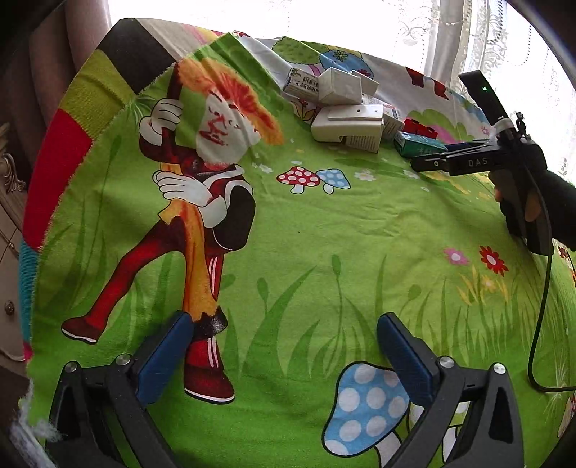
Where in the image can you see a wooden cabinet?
[8,202]

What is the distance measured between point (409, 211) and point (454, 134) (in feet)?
0.989

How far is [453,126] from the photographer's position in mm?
282

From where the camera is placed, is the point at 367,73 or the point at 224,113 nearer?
the point at 224,113

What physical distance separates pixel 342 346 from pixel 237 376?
0.056 m

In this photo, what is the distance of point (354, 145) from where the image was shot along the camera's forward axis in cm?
23.1

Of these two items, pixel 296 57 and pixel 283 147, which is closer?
pixel 283 147

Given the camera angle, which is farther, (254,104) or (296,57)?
(296,57)

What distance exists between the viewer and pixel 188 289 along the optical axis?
0.111m

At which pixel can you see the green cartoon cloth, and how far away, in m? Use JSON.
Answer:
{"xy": [323, 234], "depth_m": 0.151}

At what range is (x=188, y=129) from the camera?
0.436 ft

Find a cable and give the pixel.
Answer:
[543,305]

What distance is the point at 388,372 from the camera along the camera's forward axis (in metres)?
0.094

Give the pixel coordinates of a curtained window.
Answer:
(450,32)

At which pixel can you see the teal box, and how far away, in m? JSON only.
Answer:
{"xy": [419, 144], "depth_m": 0.213}

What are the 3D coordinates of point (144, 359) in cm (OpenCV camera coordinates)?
(-5.3, 4.2, 6.4)

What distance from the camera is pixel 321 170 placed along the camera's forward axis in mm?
201

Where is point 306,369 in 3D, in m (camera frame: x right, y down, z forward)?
(0.011, 0.060, 0.098)

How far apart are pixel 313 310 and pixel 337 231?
0.203ft

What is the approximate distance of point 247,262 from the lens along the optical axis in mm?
137

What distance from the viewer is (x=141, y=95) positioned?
0.094m

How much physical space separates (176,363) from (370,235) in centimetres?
14.4
